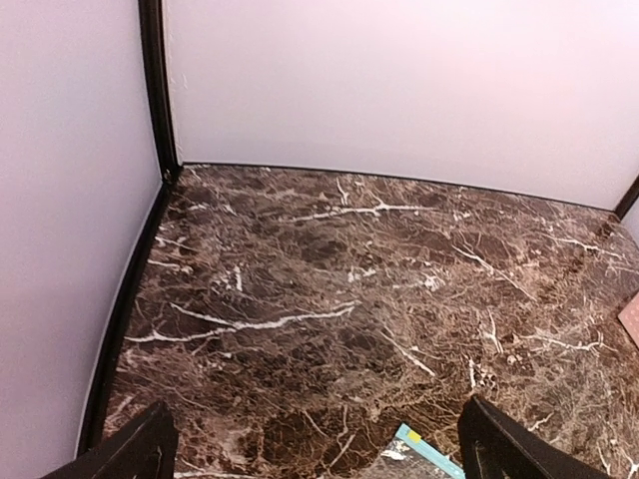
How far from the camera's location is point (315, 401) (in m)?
0.335

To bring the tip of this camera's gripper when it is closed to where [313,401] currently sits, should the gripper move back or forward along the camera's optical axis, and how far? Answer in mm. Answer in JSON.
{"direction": "forward", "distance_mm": 242}

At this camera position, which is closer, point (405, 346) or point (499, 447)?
point (499, 447)

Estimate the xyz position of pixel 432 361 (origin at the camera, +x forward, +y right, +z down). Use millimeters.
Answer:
(379, 147, 146)

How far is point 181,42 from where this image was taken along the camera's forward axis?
1.504ft

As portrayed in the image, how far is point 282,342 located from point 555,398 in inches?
14.79

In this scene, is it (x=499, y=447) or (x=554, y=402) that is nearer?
(x=499, y=447)

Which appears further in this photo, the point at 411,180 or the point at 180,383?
the point at 411,180

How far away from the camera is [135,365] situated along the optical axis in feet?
1.094

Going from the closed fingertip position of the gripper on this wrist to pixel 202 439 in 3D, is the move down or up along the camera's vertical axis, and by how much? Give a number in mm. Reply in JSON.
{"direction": "down", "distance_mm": 144}

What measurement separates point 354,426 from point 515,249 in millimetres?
421

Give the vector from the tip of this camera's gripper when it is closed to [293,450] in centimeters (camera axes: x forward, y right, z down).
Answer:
(20.4, -2.0, 15.4)

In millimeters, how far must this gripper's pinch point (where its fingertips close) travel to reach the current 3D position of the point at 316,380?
278

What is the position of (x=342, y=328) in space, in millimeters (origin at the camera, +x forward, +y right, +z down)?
(401, 38, 105)

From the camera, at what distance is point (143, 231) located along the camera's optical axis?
493 mm

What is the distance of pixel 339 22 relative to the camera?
447 mm

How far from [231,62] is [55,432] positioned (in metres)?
0.559

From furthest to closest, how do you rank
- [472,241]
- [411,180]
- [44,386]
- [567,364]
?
[411,180]
[472,241]
[567,364]
[44,386]

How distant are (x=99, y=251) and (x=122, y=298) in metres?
0.069

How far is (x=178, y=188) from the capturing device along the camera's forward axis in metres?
0.545

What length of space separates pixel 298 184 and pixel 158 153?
0.270 meters

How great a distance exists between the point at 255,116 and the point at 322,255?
27.6 cm

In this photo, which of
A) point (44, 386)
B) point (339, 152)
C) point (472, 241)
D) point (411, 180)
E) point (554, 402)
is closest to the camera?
point (44, 386)

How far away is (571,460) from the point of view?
1.90 inches

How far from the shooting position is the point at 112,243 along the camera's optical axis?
1.394 ft

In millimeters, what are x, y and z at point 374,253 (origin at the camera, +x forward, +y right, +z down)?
(490, 93, 19)

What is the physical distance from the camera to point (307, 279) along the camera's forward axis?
446 mm
